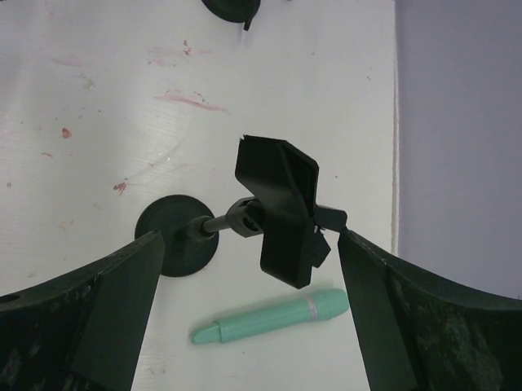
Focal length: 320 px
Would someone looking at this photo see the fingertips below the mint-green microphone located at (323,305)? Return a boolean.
false
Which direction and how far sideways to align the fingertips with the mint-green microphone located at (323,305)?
0.094 m right
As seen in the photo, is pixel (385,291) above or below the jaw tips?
below
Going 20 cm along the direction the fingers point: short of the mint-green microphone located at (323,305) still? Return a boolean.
false
